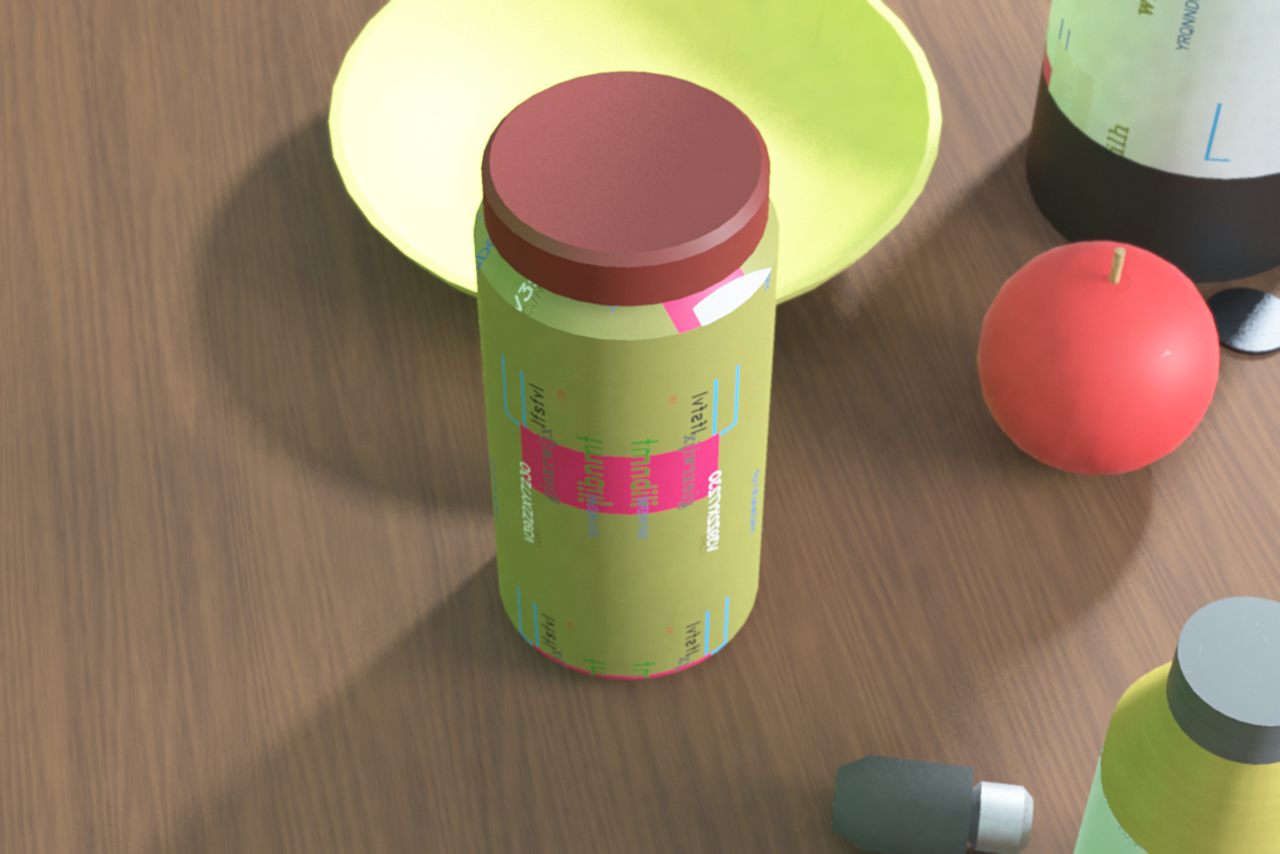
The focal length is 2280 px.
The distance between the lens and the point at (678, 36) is twenty-eight inches.
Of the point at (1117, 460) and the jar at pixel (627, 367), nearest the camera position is the jar at pixel (627, 367).
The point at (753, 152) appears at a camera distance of eighteen inches.
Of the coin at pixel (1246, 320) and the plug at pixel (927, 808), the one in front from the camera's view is the plug.
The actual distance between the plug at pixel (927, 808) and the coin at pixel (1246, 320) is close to eight inches.
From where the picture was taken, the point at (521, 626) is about twenty-two inches away.
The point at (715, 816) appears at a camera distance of twenty-one inches.
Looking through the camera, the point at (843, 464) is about twenty-four inches away.
